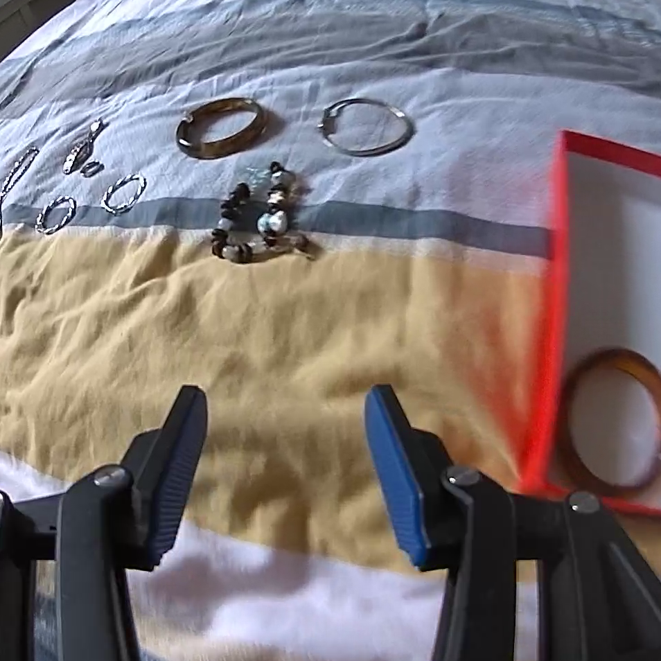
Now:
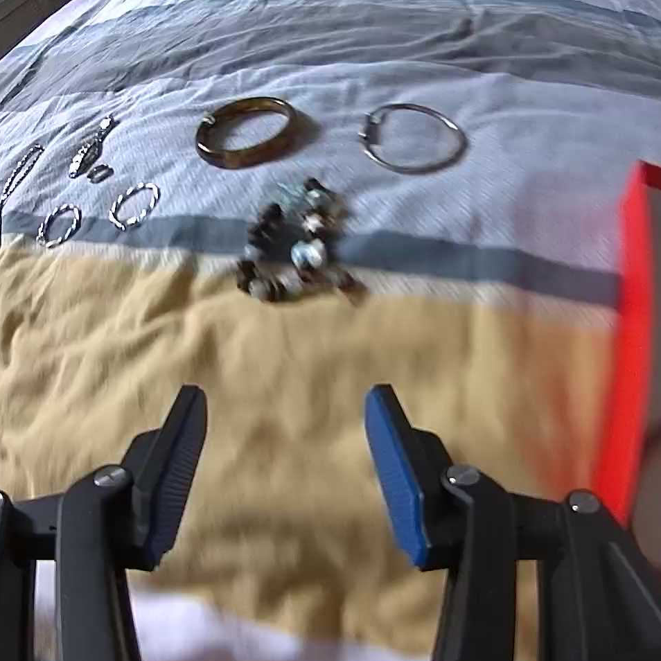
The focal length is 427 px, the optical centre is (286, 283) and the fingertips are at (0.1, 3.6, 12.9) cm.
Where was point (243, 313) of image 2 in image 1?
[217, 271]
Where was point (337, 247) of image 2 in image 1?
[296, 217]
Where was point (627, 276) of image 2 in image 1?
[556, 230]
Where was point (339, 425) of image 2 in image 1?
[298, 355]
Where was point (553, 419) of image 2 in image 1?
[486, 345]
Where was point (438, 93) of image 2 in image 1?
[390, 87]
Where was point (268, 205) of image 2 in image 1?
[238, 185]
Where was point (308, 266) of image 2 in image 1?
[271, 232]
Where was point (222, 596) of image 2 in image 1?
[200, 513]
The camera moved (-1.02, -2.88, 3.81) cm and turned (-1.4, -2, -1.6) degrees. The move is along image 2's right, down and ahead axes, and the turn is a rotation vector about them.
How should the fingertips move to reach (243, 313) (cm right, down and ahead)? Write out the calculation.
Same point in image 1: (217, 271)
Lens distortion: small
With the camera's turn undone = (217, 271) rotated by (1.4, 2, 1.6) degrees = (233, 259)
Parallax in y = 259 - 313 = -54 px
Pixels from centre = 259 - 283 = -24 px
Depth = (focal length × move down - pixels from centre × move ahead) / parallax = (427 × (-2.88) - (-24) × 3.81) / (-54) = (-1229.76 - (-91.44)) / (-54) = -1138.32 / (-54) = 21.1 cm
Right of the camera = (x - centre x) × depth / focal length = (243 - 286) × 21.1 / 427 = -2.1 cm
Down from the camera = (y - centre y) × depth / focal length = (313 - 283) × 21.1 / 427 = 1.5 cm
Offset = (right, down, depth) - fingertips = (-2.1, 1.5, 21.1) - (0.1, 3.6, 12.9) = (-2.2, -2.1, 8.2) cm
Between the fingers? no
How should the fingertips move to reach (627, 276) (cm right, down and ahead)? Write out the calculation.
Same point in image 1: (556, 230)
Lens distortion: too large to triangulate
Estimated depth ≈ 16.3 cm
Right of the camera ≈ 17.0 cm
Down from the camera ≈ -0.4 cm
Offset = (right, down, depth) - fingertips = (17.0, -0.4, 16.3) - (0.1, 3.6, 12.9) = (16.9, -4.0, 3.4) cm
Between the fingers? no
